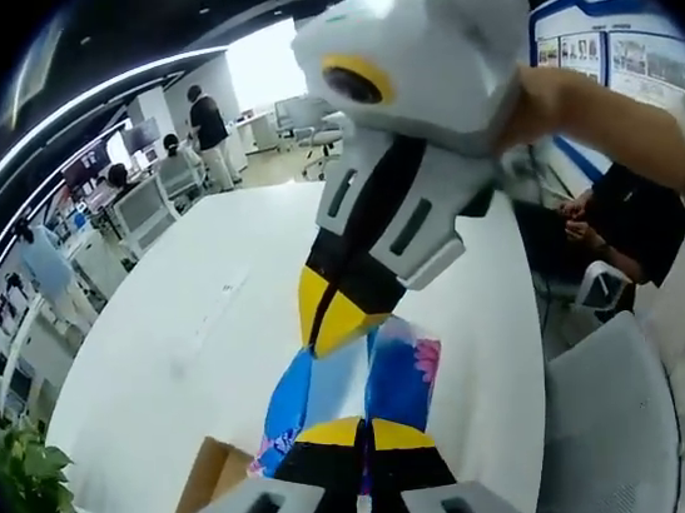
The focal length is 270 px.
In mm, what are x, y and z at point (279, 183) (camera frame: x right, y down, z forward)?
(-735, -868, 2958)

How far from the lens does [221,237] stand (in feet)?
2.355

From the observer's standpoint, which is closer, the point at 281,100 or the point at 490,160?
the point at 490,160

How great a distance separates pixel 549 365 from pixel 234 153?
4168mm

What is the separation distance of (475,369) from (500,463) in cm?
13.6

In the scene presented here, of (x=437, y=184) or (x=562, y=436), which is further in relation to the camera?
(x=562, y=436)

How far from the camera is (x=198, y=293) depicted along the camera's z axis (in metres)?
0.543

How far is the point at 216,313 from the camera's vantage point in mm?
481

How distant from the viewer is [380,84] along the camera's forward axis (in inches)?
2.93

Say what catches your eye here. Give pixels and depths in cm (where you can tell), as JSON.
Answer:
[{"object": "seated person", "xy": [630, 220]}, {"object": "grey chair", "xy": [619, 433]}, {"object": "big white oval table", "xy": [204, 333], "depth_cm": 44.7}]

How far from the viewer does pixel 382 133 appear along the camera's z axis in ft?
0.386

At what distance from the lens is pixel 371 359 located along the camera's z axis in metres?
0.135

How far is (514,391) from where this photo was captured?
0.849ft

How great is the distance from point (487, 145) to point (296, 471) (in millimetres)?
123

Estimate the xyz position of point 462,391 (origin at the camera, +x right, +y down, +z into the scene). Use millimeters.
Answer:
(154, 170, 281)

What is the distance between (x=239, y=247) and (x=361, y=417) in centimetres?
61.6

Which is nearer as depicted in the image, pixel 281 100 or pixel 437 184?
pixel 437 184

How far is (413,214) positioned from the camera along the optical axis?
10.6cm
